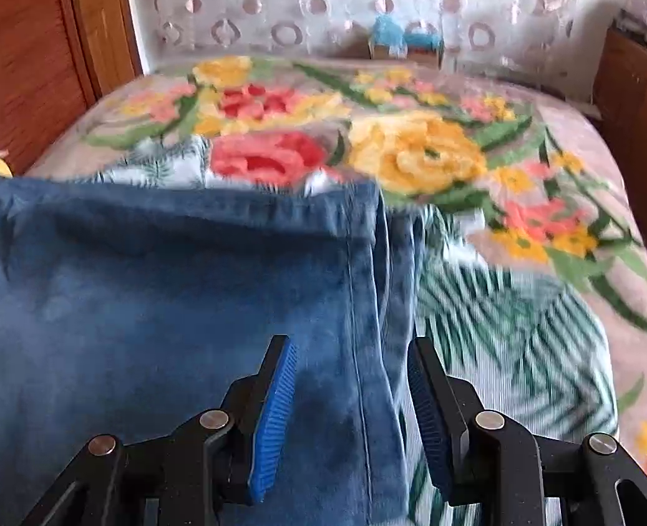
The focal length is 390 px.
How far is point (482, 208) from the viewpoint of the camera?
2.121 feet

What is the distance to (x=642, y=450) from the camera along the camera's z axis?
31.6cm

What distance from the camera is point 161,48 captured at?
5.441ft

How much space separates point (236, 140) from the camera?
0.78 meters

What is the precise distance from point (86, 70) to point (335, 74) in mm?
742

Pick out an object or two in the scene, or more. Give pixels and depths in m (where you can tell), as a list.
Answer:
- blue denim pants (118, 312)
- floral blanket (417, 150): 0.766 m
- leaf-print sheet (511, 362)

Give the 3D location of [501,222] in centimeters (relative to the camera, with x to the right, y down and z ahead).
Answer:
(30.7, -7.0, 62.1)

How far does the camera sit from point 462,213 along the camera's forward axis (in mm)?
636

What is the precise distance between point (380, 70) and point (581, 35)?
1.07 metres

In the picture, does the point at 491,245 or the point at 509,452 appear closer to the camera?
the point at 509,452

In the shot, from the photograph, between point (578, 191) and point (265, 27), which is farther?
point (265, 27)

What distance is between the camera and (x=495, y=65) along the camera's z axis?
142.2 cm

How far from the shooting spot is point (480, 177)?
2.319 ft

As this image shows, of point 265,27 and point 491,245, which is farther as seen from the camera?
point 265,27

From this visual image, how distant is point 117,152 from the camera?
76.3 centimetres

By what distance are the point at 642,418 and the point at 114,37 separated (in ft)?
7.42

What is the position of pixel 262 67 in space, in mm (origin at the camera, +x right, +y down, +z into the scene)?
(-189, -580, 1051)

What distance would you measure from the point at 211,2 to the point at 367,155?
4.442 feet
